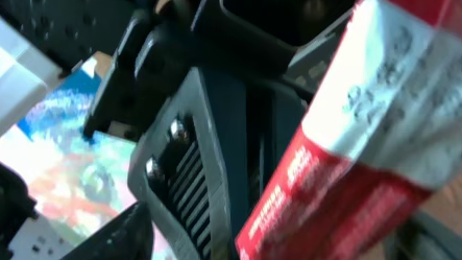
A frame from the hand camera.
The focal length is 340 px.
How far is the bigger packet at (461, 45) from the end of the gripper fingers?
7.0 centimeters
